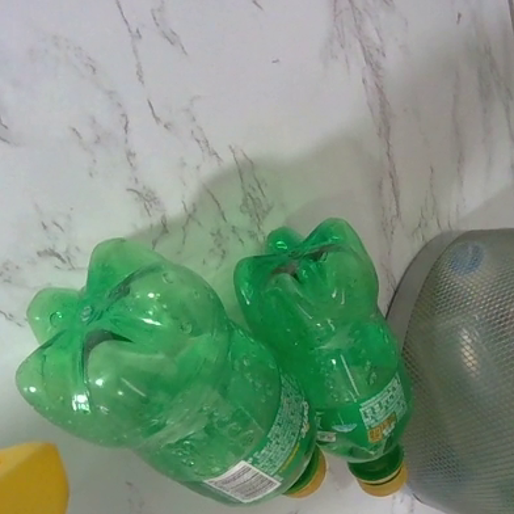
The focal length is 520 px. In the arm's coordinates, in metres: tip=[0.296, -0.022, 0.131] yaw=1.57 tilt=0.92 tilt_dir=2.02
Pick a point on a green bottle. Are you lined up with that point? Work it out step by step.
Green bottle: pixel (144, 367)
Where the gripper would land, going straight down: (117, 399)
Gap right in the image ~ 0.007 m
Gap up in the image ~ 0.008 m
Image right, in the arm's axes = (cos(yaw), sin(yaw)) = (cos(1.57), sin(1.57)) = (0.001, 1.000)
Image up, in the arm's axes = (-sin(yaw), cos(yaw)) = (-1.000, 0.001)
Move = gap right * image right + gap up * image up = 0.007 * (0.001, 1.000) + 0.008 * (-1.000, 0.001) = (-0.008, 0.007) m
Goal = tip + move = (0.296, -0.022) + (-0.008, 0.007) = (0.288, -0.015) m
Distance to move = sqrt((-0.008)**2 + 0.007**2) = 0.011 m
Lined up (within 0.02 m)? 0.011 < 0.02, so yes
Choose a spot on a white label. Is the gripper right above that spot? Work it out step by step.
White label: pixel (245, 484)
Where the gripper would land, going straight down: (117, 399)
Gap right in the image ~ 0.054 m
Gap up in the image ~ -0.047 m
Image right, in the arm's axes = (cos(yaw), sin(yaw)) = (cos(1.57), sin(1.57)) = (0.001, 1.000)
Image up, in the arm's axes = (-sin(yaw), cos(yaw)) = (-1.000, 0.001)
Move = gap right * image right + gap up * image up = 0.054 * (0.001, 1.000) + (-0.047) * (-1.000, 0.001) = (0.047, 0.054) m
Goal = tip + move = (0.296, -0.022) + (0.047, 0.054) = (0.343, 0.032) m
Distance to move = sqrt(0.047**2 + 0.054**2) = 0.072 m
Lined up (within 0.02 m)? 0.072 >= 0.02, so no
